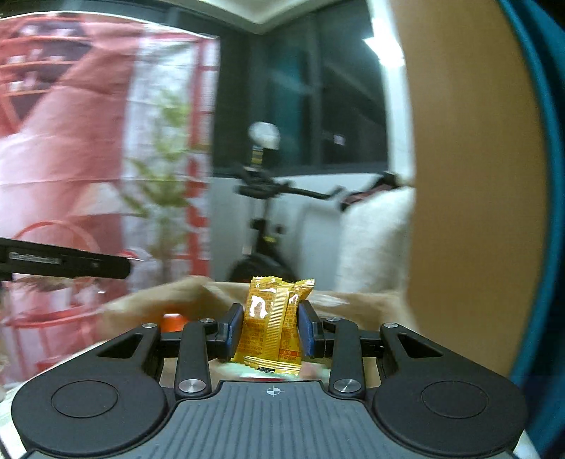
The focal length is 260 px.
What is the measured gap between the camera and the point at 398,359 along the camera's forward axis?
66mm

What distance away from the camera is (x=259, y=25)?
1.612 m

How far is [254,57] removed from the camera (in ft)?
5.783

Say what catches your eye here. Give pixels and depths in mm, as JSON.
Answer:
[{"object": "red backdrop", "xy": [63, 148], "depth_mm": 680}]

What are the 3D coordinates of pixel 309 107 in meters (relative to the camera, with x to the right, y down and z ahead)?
(0.253, -0.931, 1.566)

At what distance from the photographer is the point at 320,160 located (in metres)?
1.533

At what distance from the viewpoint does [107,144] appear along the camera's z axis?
0.806 meters

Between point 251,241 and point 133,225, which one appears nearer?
point 133,225

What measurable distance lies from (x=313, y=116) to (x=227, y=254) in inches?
41.54

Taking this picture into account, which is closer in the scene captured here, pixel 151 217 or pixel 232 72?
pixel 151 217

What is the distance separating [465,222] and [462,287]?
0.133 metres

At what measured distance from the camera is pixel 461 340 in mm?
443

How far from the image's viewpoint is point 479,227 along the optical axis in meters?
0.403

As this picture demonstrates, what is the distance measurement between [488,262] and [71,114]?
1.306 metres

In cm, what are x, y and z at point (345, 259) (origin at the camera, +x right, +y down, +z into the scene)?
(23.6, 3.7, 81.5)

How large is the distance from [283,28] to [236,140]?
3.582 ft

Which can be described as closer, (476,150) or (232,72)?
(476,150)

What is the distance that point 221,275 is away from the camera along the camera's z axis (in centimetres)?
167.3
